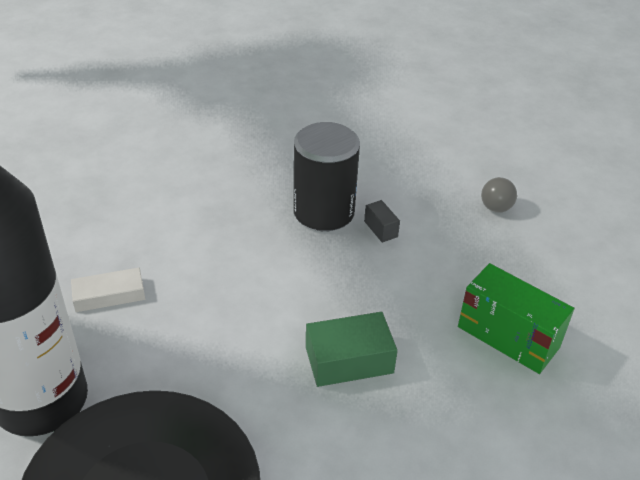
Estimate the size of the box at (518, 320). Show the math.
Physical size ≈ 10.5 cm
Opposite edges: (465, 292), (561, 343)
Size in the image = sqrt((561 - 465)^2 + (343 - 292)^2) = 109 px
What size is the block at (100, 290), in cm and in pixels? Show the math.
Physical size ≈ 7.2 cm
Opposite edges: (72, 295), (142, 283)
Size in the image = sqrt((142 - 72)^2 + (295 - 283)^2) = 71 px
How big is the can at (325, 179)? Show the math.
Physical size ≈ 12.5 cm
Opposite edges: (325, 230), (327, 122)
Size in the image = sqrt((327 - 325)^2 + (230 - 122)^2) = 108 px
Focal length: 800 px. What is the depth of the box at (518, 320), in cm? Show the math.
Depth = focal length * physical size / size in the image = 800 * 10.5 / 109 = 77.1 cm
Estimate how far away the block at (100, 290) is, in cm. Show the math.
Depth = focal length * physical size / size in the image = 800 * 7.2 / 71 = 81.1 cm
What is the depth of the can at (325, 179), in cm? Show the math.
Depth = focal length * physical size / size in the image = 800 * 12.5 / 108 = 92.6 cm
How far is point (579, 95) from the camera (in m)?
1.17
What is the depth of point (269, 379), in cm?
78.1
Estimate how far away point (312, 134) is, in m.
0.89
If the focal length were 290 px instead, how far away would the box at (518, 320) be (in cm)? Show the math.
Depth = focal length * physical size / size in the image = 290 * 10.5 / 109 = 27.9 cm
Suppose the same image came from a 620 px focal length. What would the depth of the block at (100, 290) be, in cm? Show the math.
Depth = focal length * physical size / size in the image = 620 * 7.2 / 71 = 62.9 cm
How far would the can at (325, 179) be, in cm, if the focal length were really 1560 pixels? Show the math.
Depth = focal length * physical size / size in the image = 1560 * 12.5 / 108 = 180.6 cm
